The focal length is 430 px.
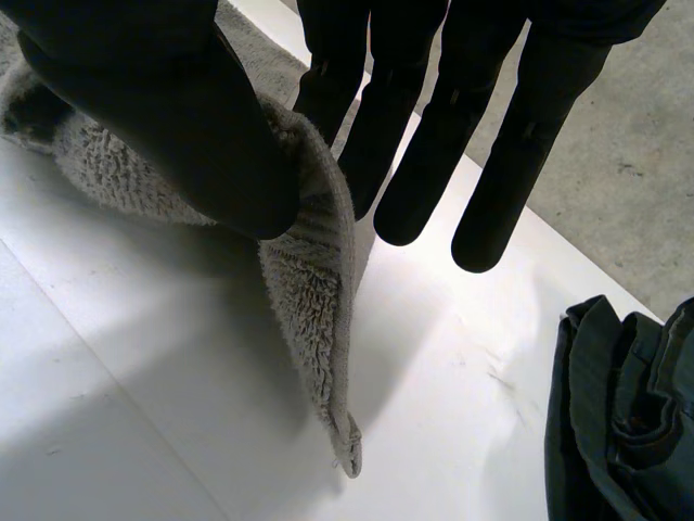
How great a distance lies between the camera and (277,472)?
0.422 ft

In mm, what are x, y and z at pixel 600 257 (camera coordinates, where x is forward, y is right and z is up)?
(539, 327, -1)

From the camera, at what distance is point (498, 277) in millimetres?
310

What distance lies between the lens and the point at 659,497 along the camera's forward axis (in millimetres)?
168

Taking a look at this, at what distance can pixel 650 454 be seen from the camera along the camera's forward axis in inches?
7.17

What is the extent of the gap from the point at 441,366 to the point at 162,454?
0.132 m

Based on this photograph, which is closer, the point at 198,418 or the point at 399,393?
the point at 198,418

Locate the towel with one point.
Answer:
[315, 294]

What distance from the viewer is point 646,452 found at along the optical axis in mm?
186

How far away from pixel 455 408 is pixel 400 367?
3.1 centimetres

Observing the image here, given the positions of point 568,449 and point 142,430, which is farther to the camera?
point 568,449

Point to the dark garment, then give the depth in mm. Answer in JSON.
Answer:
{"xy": [629, 411], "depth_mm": 227}

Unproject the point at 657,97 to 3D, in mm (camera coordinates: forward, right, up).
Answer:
(456, 339, 172)

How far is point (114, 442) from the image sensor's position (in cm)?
11.2

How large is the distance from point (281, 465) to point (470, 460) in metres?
0.085

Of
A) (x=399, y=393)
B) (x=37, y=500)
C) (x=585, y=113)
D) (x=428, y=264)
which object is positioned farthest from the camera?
(x=585, y=113)

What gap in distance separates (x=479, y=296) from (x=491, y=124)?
0.330 meters

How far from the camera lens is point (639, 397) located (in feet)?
0.770

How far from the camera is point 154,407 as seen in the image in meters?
0.122
